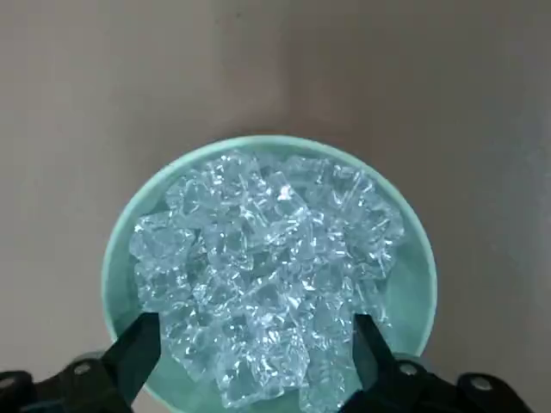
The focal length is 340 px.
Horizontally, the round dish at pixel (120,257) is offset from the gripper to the left.
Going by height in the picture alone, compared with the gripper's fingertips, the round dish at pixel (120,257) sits higher.
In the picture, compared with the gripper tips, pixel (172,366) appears lower.
